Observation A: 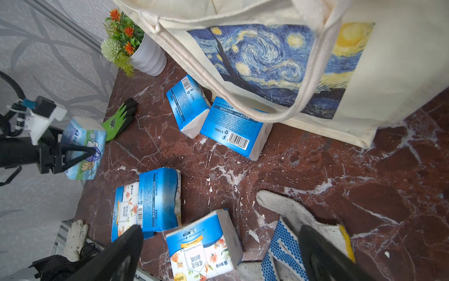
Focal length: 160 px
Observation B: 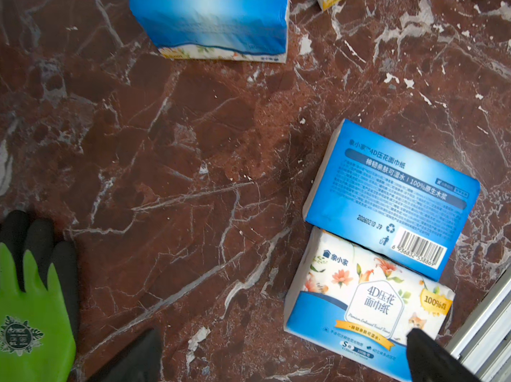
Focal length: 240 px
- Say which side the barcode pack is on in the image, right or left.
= right
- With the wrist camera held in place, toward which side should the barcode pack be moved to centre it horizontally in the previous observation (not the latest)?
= right
